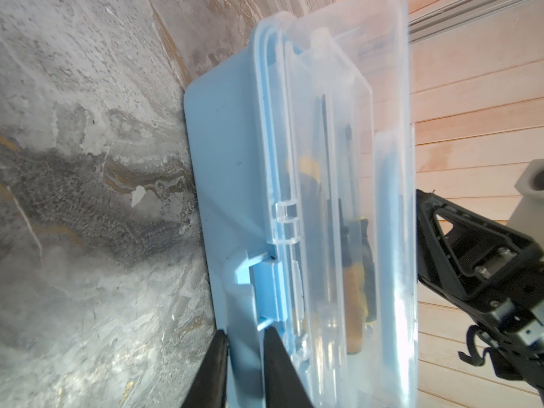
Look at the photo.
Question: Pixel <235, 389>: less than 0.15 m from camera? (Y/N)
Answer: Y

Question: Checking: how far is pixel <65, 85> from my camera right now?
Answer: Its depth is about 10.0 cm.

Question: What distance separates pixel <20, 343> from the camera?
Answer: That's 8.2 cm.

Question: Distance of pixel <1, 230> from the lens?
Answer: About 7.9 cm from the camera.

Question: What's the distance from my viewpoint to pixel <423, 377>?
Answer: It's 65.9 cm away.

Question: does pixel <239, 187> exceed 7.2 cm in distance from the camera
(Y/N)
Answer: Y

